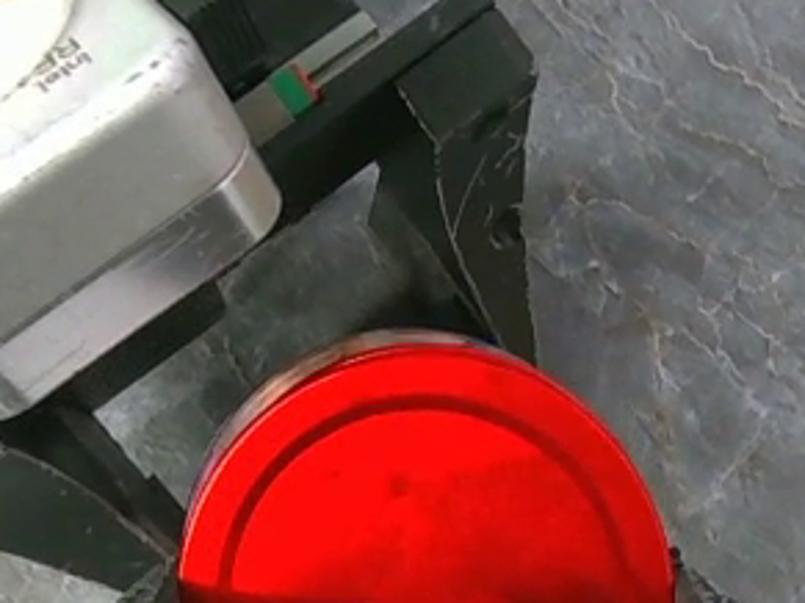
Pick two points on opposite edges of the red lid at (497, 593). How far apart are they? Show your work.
Real size ≈ 6.0 cm
Opposite edges: (181, 593), (670, 593)
Apparent size = 670 − 181 = 489 px
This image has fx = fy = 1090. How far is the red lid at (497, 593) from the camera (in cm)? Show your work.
Depth = focal length × real size ÷ apparent size = 1090 × 6.0 ÷ 489 = 13.4 cm
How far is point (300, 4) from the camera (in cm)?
11.3
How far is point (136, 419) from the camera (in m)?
0.276
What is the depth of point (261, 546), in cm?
13.2
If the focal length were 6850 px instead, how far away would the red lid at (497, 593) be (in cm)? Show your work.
Depth = focal length × real size ÷ apparent size = 6850 × 6.0 ÷ 489 = 84.0 cm
